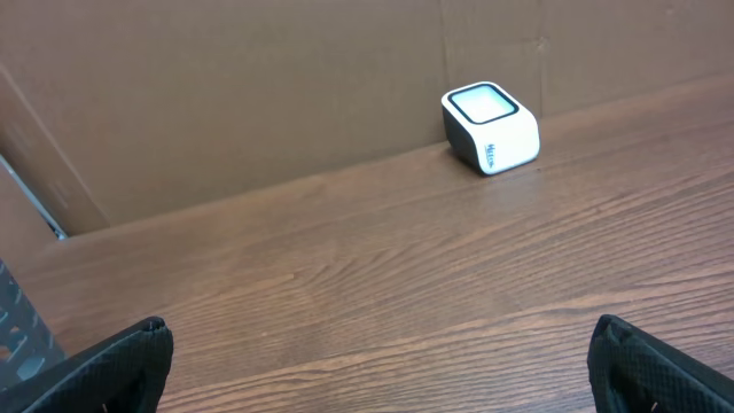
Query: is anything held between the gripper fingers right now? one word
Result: No
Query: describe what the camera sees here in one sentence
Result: A small white and black device with a pale square window on top sits on a wood-grain surface against brown cardboard, with two dark gripper fingers at the bottom and part of a grey perforated object at the left edge.
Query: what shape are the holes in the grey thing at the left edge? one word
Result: Round
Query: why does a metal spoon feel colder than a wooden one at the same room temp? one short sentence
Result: Metal conducts heat away from your hand faster than wood does.
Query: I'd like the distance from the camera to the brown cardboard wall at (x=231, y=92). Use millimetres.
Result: 570 mm
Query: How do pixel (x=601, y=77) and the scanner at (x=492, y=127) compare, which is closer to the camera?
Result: the scanner at (x=492, y=127)
